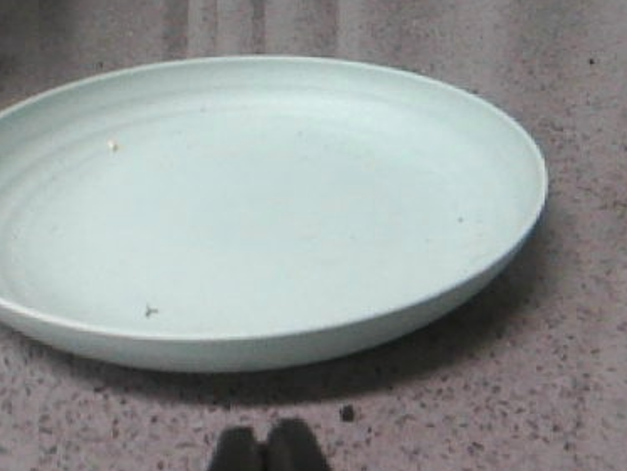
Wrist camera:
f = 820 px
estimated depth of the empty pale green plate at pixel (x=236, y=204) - 11.5 inches.
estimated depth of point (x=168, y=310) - 9.4 inches.
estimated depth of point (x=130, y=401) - 8.3 inches.
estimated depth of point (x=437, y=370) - 8.7 inches.
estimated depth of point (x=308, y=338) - 7.7 inches.
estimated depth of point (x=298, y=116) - 13.8 inches.
